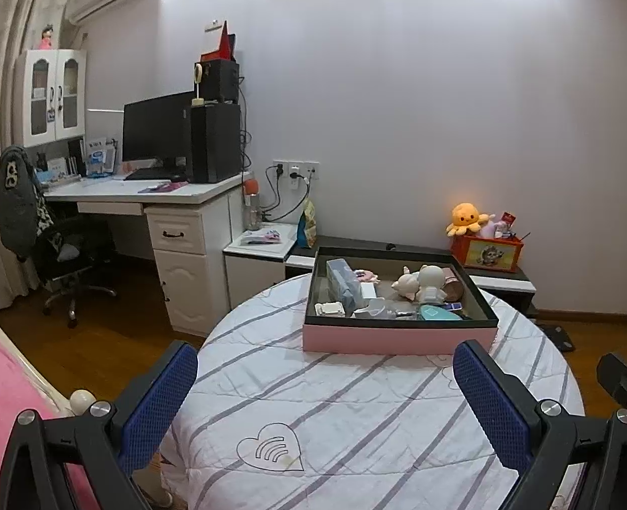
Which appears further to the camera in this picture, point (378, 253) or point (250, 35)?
point (250, 35)

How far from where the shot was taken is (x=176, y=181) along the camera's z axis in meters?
1.40

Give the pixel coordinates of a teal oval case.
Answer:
(439,313)

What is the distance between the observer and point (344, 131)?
144.3 centimetres

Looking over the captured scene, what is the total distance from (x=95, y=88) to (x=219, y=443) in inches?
97.26

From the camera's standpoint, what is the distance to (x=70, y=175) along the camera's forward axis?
173.8cm

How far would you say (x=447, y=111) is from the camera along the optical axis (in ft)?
4.23

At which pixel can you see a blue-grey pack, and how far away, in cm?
(343, 284), 46.9 cm

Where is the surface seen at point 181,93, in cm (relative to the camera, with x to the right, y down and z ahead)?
(-69.8, -84.6, 136.2)

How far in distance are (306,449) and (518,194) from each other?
161.9 cm

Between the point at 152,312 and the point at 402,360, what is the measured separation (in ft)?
5.34

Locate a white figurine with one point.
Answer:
(429,284)

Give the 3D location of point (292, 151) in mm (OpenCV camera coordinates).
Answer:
(-108, -534, 1535)

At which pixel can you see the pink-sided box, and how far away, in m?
[400, 339], 0.396 m

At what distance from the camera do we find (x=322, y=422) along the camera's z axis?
0.30 m

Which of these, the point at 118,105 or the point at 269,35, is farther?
the point at 118,105

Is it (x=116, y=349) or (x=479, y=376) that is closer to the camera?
(x=479, y=376)

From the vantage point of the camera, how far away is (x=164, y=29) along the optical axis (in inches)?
53.81

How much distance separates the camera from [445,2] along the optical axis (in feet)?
3.43

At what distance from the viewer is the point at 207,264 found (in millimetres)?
1280

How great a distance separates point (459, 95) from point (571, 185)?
821mm
